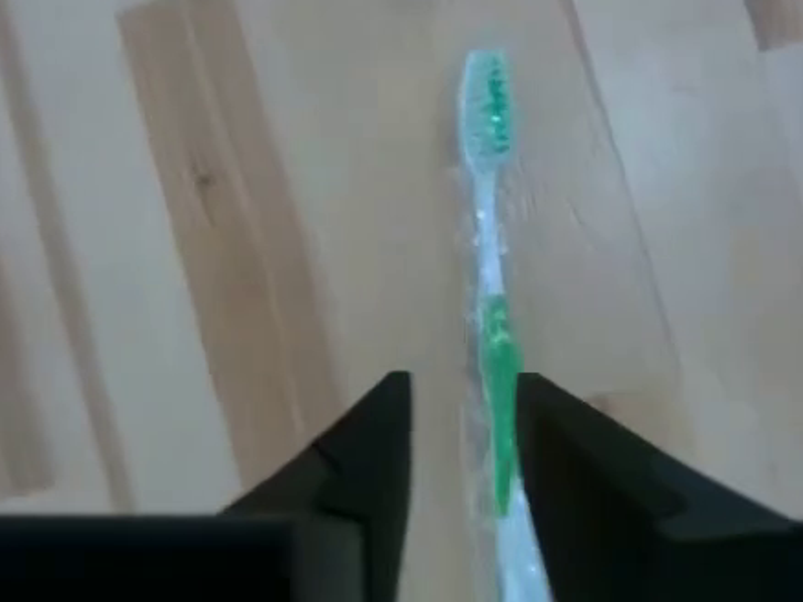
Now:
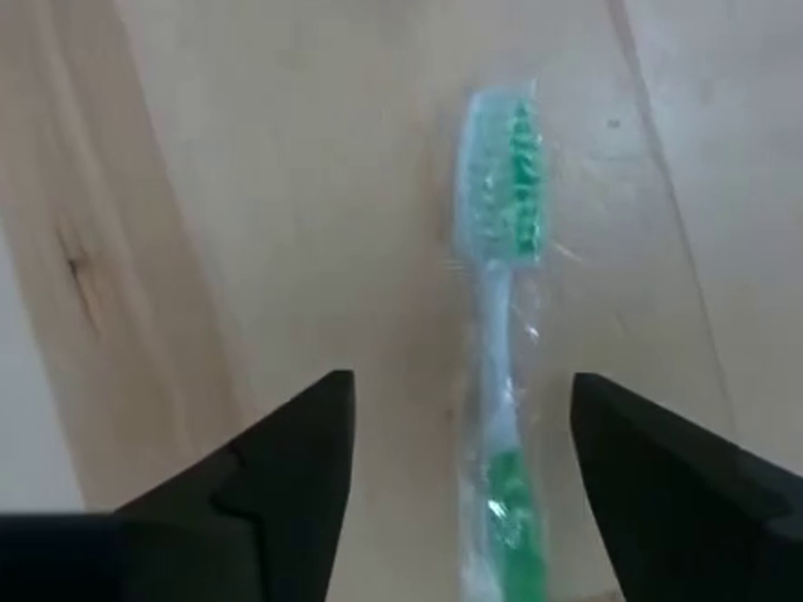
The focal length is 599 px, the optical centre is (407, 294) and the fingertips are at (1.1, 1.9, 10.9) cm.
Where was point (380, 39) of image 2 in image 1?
[405, 22]
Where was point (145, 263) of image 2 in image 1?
[251, 181]
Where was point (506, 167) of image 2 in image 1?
[488, 97]
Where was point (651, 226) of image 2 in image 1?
[593, 146]
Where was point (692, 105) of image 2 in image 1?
[620, 65]
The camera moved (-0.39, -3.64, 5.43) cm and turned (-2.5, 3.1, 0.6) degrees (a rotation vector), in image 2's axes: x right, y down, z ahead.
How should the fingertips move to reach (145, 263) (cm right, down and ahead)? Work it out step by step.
Match in image 1: (251, 181)
Lens distortion: small
With the camera's turn undone = (251, 181) rotated by (2.5, -3.1, -0.6) degrees = (213, 154)
Parallax in y = 154 - 263 = -109 px
Pixels from centre = 154 - 294 = -140 px
Depth = (focal length · move down - pixels from centre · move ahead) / parallax = (599 · (-3.64) - (-140) · 5.43) / (-109) = (-2180.36 - (-760.2)) / (-109) = -1420.16 / (-109) = 13.0 cm
Right of the camera = (x - centre x) · depth / focal length = (145 - 407) · 13.0 / 599 = -5.7 cm
Down from the camera = (y - centre y) · depth / focal length = (263 - 294) · 13.0 / 599 = -0.7 cm
Offset = (right, down, depth) - fingertips = (-5.7, -0.7, 13.0) - (1.1, 1.9, 10.9) = (-6.8, -2.6, 2.1) cm
Would the fingertips close on that exact spot? no
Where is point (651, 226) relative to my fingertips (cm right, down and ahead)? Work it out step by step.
Match in image 1: (593, 146)
Lens distortion: small
With the camera's turn undone = (593, 146) rotated by (2.5, -3.1, -0.6) degrees = (558, 119)
Parallax in y = 119 - 226 = -107 px
Pixels from centre = 119 - 294 = -175 px
Depth = (focal length · move down - pixels from centre · move ahead) / parallax = (599 · (-3.64) - (-175) · 5.43) / (-107) = (-2180.36 - (-950.25)) / (-107) = -1230.11 / (-107) = 11.5 cm
Right of the camera = (x - centre x) · depth / focal length = (651 - 407) · 11.5 / 599 = 4.7 cm
Down from the camera = (y - centre y) · depth / focal length = (226 - 294) · 11.5 / 599 = -1.3 cm
Offset = (right, down, depth) - fingertips = (4.7, -1.3, 11.5) - (1.1, 1.9, 10.9) = (3.6, -3.2, 0.6) cm
Would the fingertips close on that exact spot? no
